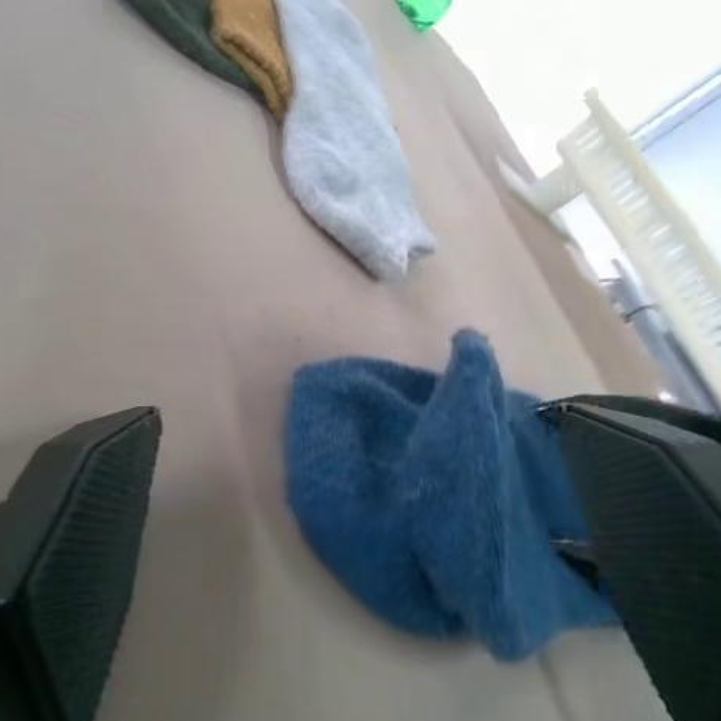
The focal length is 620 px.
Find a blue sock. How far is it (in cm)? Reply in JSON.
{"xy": [425, 496], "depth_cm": 13.4}
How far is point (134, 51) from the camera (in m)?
0.202
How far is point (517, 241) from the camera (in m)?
0.466
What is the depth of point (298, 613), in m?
0.124
